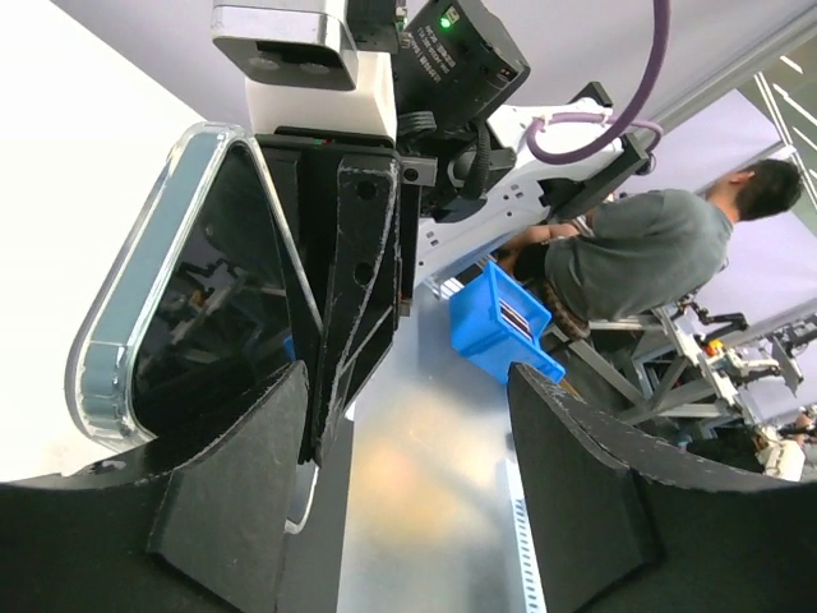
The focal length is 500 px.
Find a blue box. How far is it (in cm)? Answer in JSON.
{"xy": [487, 307], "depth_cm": 87.8}
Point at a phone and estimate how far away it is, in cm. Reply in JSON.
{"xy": [185, 328], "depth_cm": 11.3}
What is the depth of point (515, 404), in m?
0.141
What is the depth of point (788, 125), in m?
2.410
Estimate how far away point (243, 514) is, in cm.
9.6
